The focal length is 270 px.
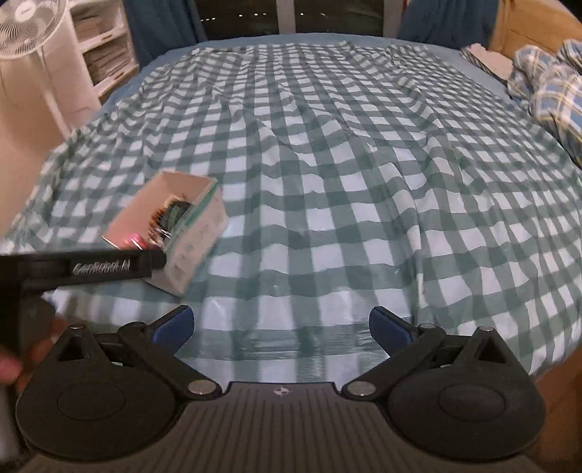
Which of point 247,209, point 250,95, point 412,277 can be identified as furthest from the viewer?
point 250,95

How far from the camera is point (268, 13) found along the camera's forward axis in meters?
1.088

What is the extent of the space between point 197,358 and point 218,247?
13.0cm

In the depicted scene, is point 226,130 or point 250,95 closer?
point 226,130

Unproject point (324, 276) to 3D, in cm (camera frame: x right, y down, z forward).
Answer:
(4.1, 3.4, 27.2)

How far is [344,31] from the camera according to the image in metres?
1.229

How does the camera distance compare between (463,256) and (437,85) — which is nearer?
(463,256)

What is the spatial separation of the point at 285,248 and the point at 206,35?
56.13 inches

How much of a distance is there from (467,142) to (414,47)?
0.933 metres

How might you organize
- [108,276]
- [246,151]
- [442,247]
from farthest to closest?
1. [246,151]
2. [442,247]
3. [108,276]

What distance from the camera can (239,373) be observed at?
0.705 ft

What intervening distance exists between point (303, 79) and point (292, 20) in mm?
954

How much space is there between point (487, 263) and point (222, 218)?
326 millimetres

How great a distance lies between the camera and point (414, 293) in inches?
9.58

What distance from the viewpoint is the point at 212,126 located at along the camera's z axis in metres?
0.482

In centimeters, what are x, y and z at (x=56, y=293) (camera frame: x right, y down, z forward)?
(-30.5, 6.8, 26.3)

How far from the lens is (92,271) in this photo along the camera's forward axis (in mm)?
127

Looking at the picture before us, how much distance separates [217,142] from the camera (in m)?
0.443

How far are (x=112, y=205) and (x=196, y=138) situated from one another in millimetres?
198

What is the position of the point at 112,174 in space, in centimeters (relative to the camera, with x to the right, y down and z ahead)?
(-31.6, -12.6, 41.9)

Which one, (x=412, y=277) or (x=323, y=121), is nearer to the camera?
(x=412, y=277)

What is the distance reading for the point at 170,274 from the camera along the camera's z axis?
9.48 inches

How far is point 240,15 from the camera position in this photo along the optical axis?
1073 mm
